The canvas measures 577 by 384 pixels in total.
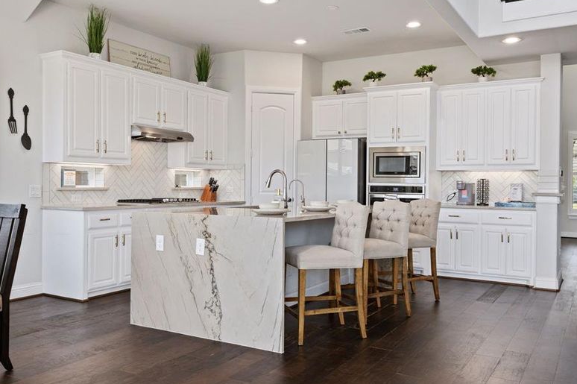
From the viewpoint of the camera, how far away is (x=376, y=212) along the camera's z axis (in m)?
4.62

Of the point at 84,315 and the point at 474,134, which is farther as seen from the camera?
the point at 474,134

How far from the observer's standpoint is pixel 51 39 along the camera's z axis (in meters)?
5.12

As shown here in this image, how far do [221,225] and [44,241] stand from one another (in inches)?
93.3

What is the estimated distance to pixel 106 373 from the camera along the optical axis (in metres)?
3.04

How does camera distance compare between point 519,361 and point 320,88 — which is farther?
point 320,88

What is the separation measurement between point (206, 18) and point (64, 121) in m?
1.88

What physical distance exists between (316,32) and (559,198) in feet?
10.7

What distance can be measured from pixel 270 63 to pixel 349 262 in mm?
4057

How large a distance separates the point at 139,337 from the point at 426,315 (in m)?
2.34

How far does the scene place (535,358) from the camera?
11.2ft

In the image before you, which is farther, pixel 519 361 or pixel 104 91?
pixel 104 91

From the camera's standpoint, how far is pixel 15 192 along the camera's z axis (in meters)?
4.83

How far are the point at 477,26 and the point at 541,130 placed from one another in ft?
4.94

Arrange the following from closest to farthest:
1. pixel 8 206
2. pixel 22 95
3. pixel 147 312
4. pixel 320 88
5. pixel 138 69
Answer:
pixel 8 206 < pixel 147 312 < pixel 22 95 < pixel 138 69 < pixel 320 88

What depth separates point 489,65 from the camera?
660 cm

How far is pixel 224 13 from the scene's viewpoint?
216 inches

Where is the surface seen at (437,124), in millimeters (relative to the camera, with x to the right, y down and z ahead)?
(1837, -830, 6556)

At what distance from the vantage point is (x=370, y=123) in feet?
22.1

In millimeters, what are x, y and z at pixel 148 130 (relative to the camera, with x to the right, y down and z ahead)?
(-1508, -660, 5653)

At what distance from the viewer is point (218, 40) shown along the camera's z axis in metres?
6.50

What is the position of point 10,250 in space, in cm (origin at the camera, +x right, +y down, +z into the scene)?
(-157, 33, 296)

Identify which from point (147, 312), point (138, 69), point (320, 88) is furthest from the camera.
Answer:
point (320, 88)
